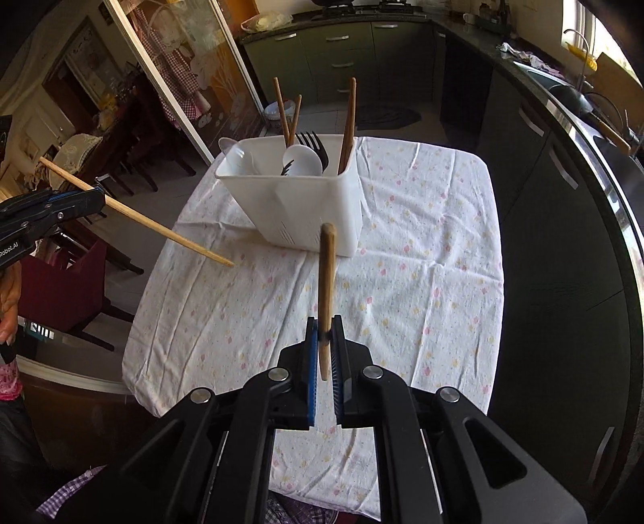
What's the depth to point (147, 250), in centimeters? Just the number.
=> 150.5
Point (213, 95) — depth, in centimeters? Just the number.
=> 106.7
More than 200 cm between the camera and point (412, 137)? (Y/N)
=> N
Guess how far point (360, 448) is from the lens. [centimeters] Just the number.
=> 22.9
